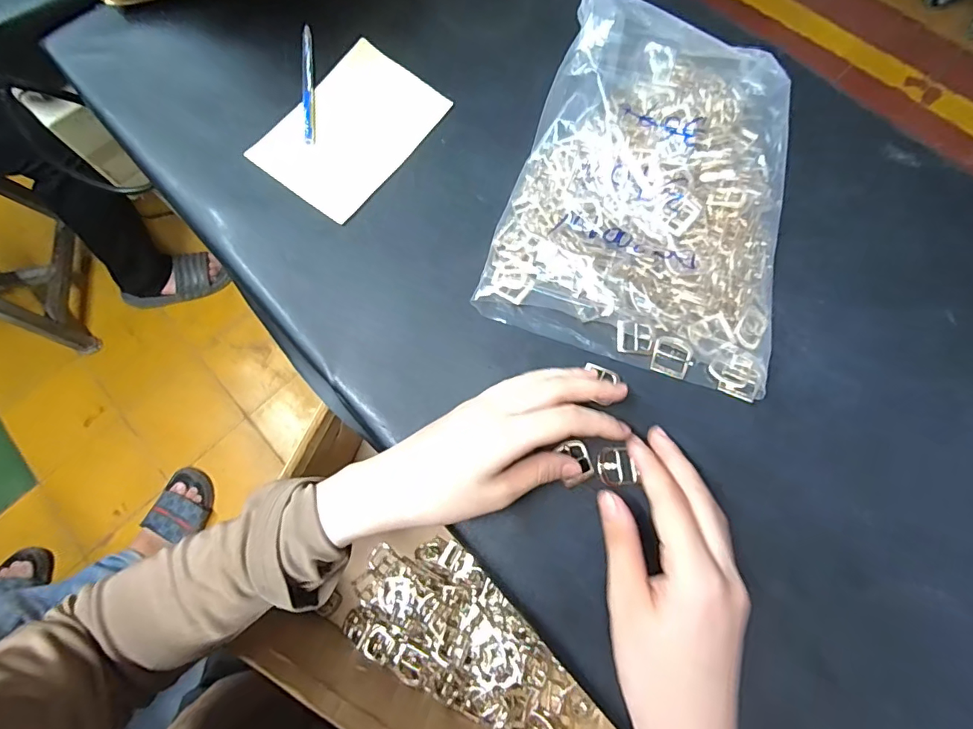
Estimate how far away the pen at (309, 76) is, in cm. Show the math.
Edges: (307, 24), (309, 144)
Real size across the view ~ 10.9 cm
Size in the image = sqrt((309 - 307)**2 + (144 - 24)**2) = 120 px
Focal length ~ 480 px
Distance from the camera = focal length * real size / size in the image = 480 * 10.9 / 120 = 43.6 cm
